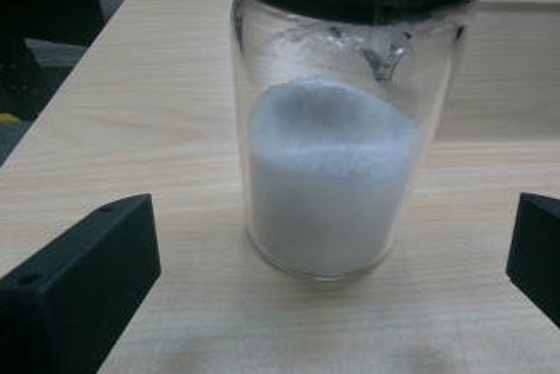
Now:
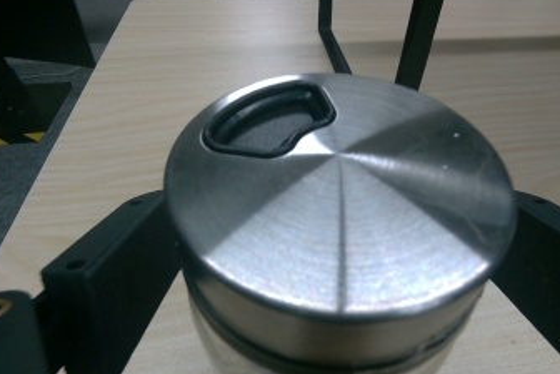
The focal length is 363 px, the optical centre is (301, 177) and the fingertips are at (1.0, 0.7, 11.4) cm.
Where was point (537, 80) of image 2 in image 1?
[543, 33]
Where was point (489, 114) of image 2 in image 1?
[494, 54]
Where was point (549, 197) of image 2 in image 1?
[546, 113]
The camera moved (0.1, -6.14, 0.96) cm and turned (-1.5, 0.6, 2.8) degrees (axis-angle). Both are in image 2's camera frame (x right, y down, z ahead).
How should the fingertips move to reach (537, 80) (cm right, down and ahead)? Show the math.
In image 1: (543, 33)
Lens distortion: small
Corrected for the turn = (543, 33) rotated by (1.5, -0.6, -2.8) degrees = (533, 11)
Disparity in y = 11 − 80 = -69 px
Pixels from centre = 11 − 177 = -166 px
Depth = (focal length × move down − pixels from centre × move ahead) ÷ disparity = (363 × (-6.14) − (-166) × 0.96) ÷ (-69) = (-2228.82 − (-159.36)) ÷ (-69) = -2069.46 ÷ (-69) = 30.0 cm
Right of the camera ≈ 19.7 cm
Down from the camera ≈ -8.1 cm
Offset = (right, down, depth) − fingertips = (19.7, -8.1, 30.0) − (1.0, 0.7, 11.4) = (18.7, -8.8, 18.6) cm
Would closing now pinch that exact spot? no
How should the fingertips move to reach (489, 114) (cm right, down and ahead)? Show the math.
In image 1: (494, 54)
Lens distortion: small
Corrected for the turn = (494, 54) rotated by (1.5, -0.6, -2.8) degrees = (484, 35)
Disparity in y = 35 − 114 = -79 px
Pixels from centre = 35 − 177 = -142 px
Depth = (focal length × move down − pixels from centre × move ahead) ÷ disparity = (363 × (-6.14) − (-142) × 0.96) ÷ (-79) = (-2228.82 − (-136.32)) ÷ (-79) = -2092.5 ÷ (-79) = 26.5 cm
Right of the camera = (x − centre x) × depth ÷ focal length = (489 − 301) × 26.5 ÷ 363 = 13.7 cm
Down from the camera = (y − centre y) × depth ÷ focal length = (114 − 177) × 26.5 ÷ 363 = -4.6 cm
Offset = (right, down, depth) − fingertips = (13.7, -4.6, 26.5) − (1.0, 0.7, 11.4) = (12.7, -5.3, 15.1) cm
Would closing now pinch that exact spot? no
